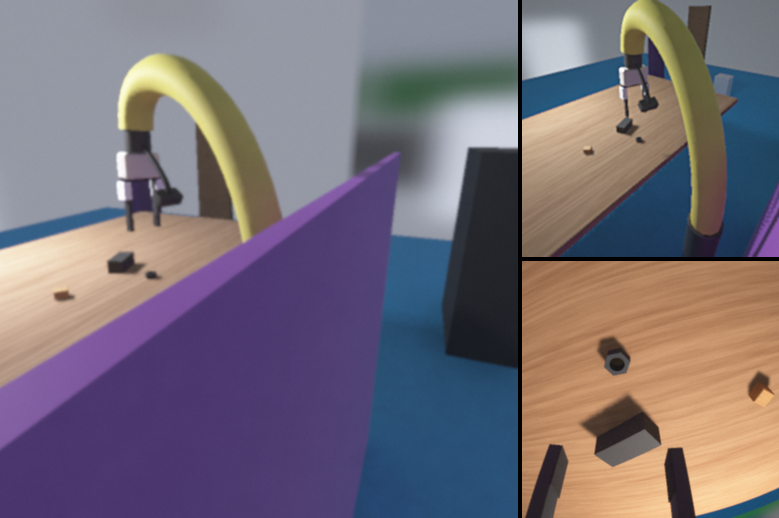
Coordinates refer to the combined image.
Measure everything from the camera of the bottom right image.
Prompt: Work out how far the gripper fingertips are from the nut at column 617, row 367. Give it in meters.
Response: It measures 0.122 meters.

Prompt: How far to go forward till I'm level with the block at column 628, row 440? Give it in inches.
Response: It's 3.7 inches.

